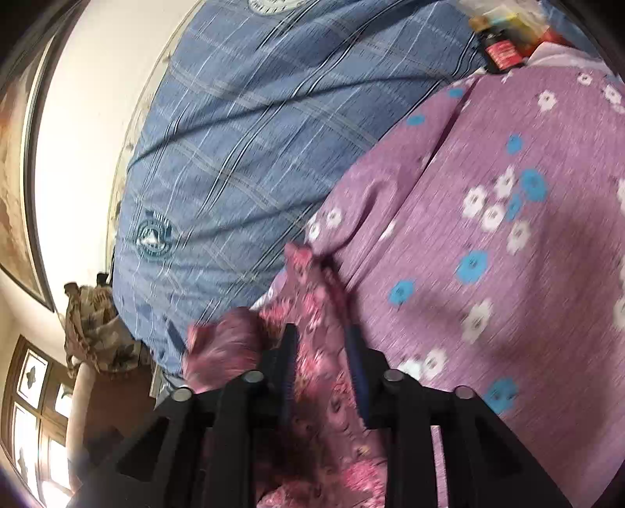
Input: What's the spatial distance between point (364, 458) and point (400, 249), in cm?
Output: It's about 17.3cm.
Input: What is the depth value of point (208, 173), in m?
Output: That's 0.339m.
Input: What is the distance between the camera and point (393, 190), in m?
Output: 0.209m.
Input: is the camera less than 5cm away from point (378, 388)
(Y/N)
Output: N
